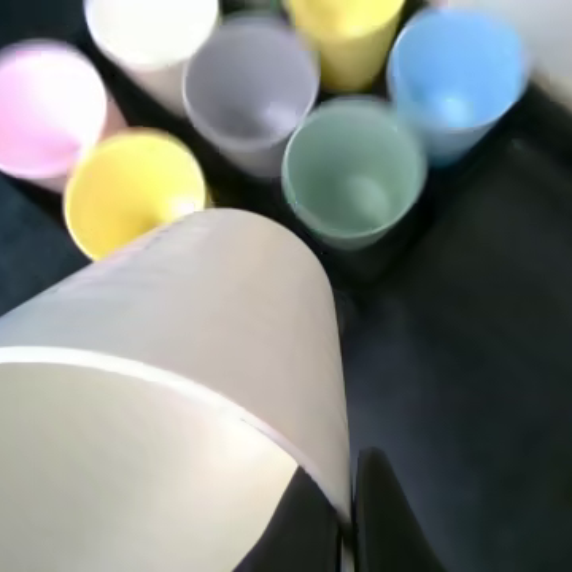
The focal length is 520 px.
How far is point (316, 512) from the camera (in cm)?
7.2
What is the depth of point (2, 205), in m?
0.365
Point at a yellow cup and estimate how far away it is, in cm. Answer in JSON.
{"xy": [135, 188], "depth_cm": 29.2}
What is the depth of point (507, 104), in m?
0.276
